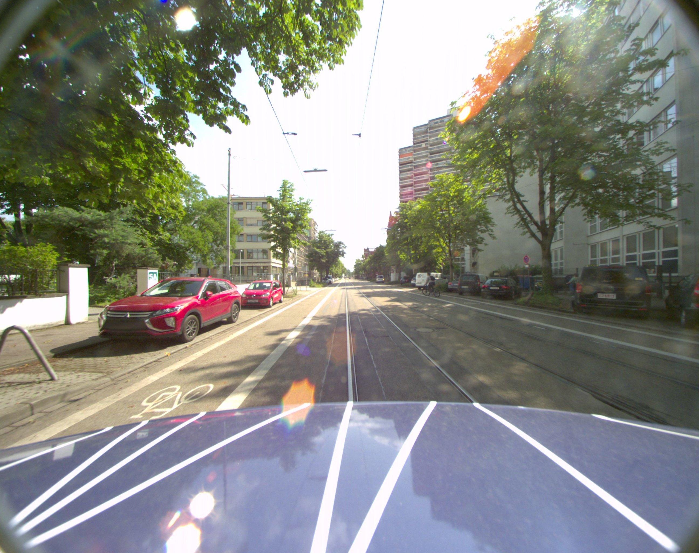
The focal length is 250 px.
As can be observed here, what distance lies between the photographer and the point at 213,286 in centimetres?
803

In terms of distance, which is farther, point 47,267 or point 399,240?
point 399,240

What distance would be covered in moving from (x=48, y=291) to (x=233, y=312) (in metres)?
5.42

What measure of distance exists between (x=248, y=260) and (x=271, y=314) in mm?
52463

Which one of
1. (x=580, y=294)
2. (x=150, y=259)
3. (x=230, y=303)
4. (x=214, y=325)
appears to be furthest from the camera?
(x=150, y=259)

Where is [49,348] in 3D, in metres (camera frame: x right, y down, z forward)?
(-7.20, 1.65, 5.86)

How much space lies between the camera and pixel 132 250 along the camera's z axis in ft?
48.3

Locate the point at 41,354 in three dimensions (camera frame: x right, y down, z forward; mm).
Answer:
(-6834, 1658, 5431)

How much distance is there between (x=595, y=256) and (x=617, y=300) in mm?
19748

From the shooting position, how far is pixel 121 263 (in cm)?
1440

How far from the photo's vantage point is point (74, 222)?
13729mm

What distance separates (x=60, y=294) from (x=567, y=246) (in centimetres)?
3408

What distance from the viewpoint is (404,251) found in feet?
140

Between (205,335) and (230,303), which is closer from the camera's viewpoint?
(205,335)

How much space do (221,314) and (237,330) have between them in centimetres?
88

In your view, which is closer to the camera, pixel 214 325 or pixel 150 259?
pixel 214 325

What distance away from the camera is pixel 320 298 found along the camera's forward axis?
18995mm

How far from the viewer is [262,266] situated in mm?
60598

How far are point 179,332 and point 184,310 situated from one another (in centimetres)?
54

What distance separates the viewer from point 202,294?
720 cm

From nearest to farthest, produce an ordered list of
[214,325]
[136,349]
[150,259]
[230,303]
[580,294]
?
[136,349] → [214,325] → [230,303] → [580,294] → [150,259]

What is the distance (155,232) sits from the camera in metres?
22.0

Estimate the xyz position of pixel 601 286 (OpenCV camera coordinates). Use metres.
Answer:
(8.95, 0.28, 8.76)
